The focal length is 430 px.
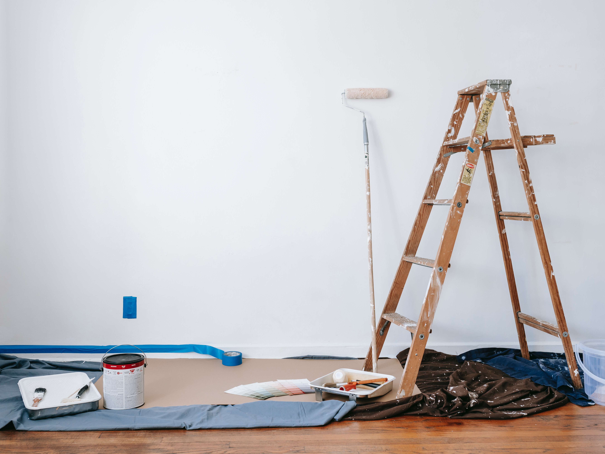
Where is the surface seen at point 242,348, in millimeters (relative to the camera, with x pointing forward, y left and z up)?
(2443, 339, -689)

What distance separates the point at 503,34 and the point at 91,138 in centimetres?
238

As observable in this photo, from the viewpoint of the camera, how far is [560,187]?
2.42m

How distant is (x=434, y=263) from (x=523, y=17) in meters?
1.59

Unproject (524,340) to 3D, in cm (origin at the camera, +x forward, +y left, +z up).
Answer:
(230, -120, -61)

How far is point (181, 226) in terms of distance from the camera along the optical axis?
2.44m

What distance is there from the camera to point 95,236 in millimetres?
2442

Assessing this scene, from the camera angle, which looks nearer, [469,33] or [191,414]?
[191,414]

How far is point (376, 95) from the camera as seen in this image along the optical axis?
2.35m

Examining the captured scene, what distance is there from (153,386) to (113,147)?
1304mm

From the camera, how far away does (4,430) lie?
5.23 feet

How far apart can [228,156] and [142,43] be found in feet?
2.57

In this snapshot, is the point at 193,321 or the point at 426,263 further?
the point at 193,321

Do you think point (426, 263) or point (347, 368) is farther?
point (347, 368)

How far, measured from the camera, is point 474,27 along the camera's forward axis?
7.83 feet

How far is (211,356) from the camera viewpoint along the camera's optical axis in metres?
2.44

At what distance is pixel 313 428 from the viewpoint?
1627 mm

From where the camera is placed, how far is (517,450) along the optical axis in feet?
4.77

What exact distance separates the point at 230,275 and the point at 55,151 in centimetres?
120

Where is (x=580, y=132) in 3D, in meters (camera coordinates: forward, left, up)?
(2.42, -1.59, 0.54)

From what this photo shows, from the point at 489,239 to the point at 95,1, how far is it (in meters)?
2.57
